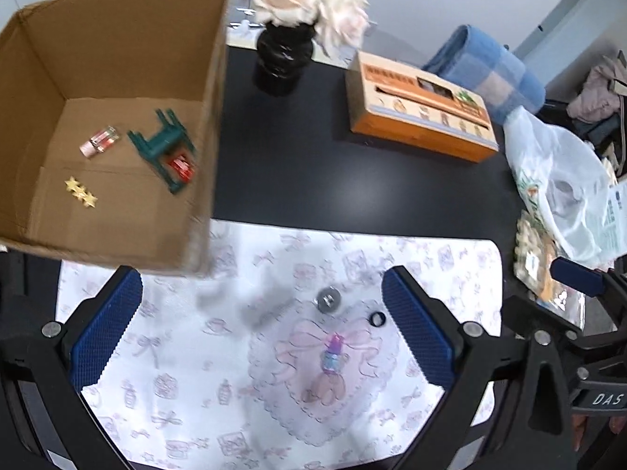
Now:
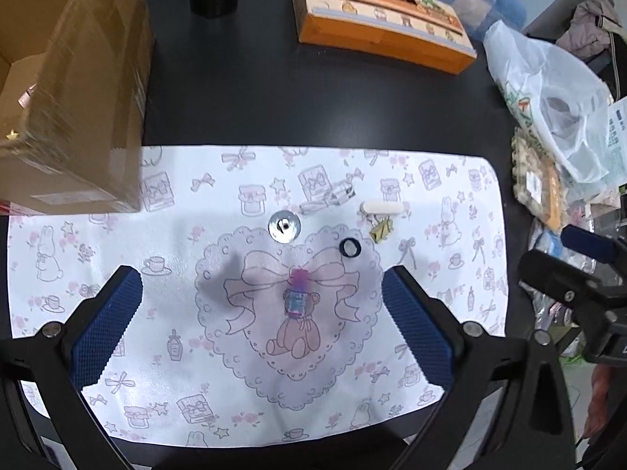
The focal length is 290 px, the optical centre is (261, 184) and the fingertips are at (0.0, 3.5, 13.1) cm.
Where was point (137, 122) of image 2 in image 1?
[209, 195]
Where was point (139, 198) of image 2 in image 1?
[205, 265]
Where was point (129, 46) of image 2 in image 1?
[209, 120]
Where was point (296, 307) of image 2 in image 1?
[330, 365]
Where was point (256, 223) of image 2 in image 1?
[305, 297]
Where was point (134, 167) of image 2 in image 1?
[202, 237]
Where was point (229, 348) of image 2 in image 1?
[271, 396]
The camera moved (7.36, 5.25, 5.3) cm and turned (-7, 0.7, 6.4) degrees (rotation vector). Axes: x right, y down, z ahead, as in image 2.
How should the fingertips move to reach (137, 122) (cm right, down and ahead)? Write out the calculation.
Same point in image 1: (209, 195)
Lens distortion: too large to triangulate
Depth ≈ 29.8 cm
Right of the camera ≈ -13.8 cm
Down from the camera ≈ -7.0 cm
Offset = (right, down, depth) − fingertips = (-13.8, -7.0, 29.8) − (0.0, 3.5, 13.1) = (-13.8, -10.5, 16.7) cm
Between the fingers? no
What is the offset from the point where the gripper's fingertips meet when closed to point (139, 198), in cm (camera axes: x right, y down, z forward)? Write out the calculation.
Same point in image 1: (205, 265)
Lens distortion: too large to triangulate
Depth ≈ 30.7 cm
Right of the camera ≈ -13.7 cm
Down from the camera ≈ 1.5 cm
Offset = (right, down, depth) − fingertips = (-13.7, 1.5, 30.7) − (0.0, 3.5, 13.1) = (-13.7, -2.0, 17.6) cm
Between the fingers? no
